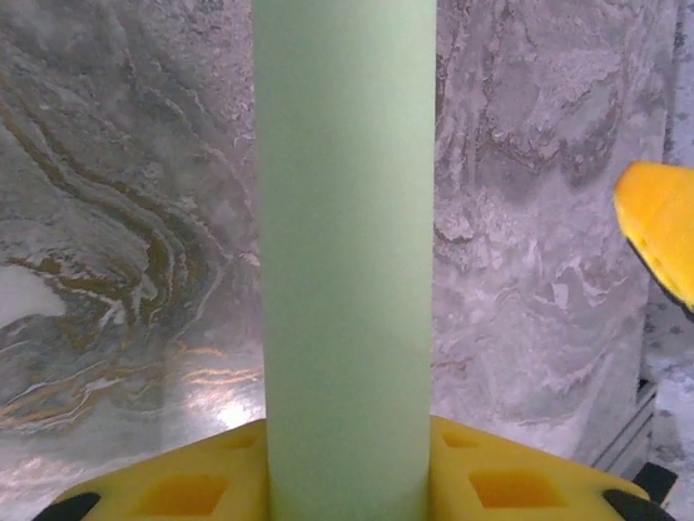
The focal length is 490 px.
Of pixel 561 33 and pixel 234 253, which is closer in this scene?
pixel 234 253

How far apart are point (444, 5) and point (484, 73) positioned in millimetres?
48

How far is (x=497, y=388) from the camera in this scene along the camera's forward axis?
1.114 feet

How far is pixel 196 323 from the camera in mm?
174

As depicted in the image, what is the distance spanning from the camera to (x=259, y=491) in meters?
0.07

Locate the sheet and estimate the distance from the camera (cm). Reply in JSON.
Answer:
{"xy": [345, 233], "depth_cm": 5.8}

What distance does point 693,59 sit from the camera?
537 mm

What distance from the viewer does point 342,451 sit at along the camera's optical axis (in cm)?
6.3

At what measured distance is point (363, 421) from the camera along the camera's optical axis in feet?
0.20

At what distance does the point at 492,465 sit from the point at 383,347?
26mm

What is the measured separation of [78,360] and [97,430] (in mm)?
25

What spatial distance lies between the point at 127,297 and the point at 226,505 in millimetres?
112

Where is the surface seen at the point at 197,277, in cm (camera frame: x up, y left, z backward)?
(-0.6, 5.3, -17.2)

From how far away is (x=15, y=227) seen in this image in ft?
0.43

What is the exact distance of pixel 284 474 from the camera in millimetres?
69

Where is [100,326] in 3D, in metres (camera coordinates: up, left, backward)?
(-0.020, 0.077, -0.151)

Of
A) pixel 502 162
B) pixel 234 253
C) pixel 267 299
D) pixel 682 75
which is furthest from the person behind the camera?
pixel 682 75

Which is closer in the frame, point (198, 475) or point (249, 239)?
point (198, 475)
